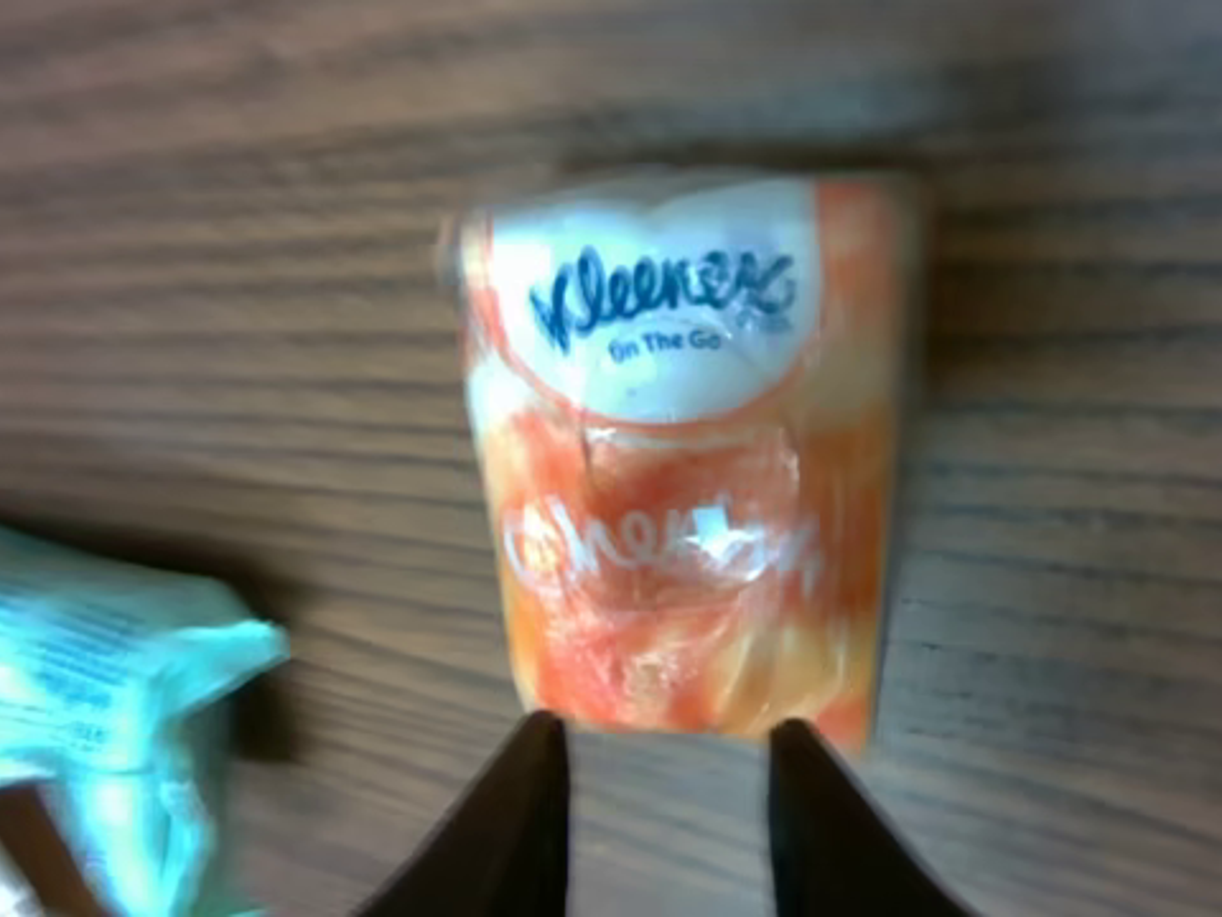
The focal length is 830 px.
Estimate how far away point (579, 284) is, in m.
0.09
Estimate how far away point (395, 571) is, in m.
0.16
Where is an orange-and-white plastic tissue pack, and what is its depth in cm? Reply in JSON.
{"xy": [688, 296], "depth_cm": 8.5}
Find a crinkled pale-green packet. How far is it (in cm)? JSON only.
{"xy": [67, 653], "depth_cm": 14.5}
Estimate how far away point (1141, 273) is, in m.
0.10
